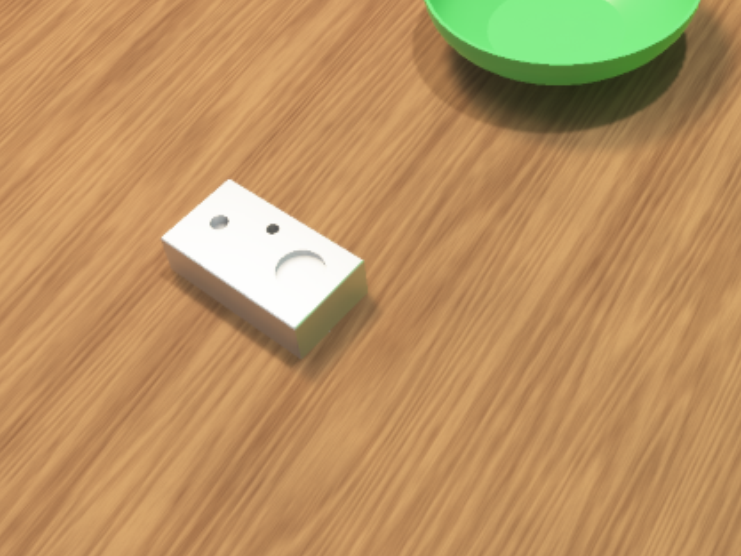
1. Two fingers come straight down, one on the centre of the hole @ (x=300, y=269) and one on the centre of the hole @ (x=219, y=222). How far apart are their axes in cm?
4 centimeters
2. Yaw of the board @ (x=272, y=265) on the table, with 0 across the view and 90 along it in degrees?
40 degrees
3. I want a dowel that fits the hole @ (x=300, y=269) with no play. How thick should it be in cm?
2 centimeters
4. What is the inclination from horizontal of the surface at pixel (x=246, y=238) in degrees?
0 degrees
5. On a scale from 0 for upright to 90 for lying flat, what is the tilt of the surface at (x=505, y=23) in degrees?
90 degrees
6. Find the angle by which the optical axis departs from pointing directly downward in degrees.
37 degrees
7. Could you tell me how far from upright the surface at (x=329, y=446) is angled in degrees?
90 degrees
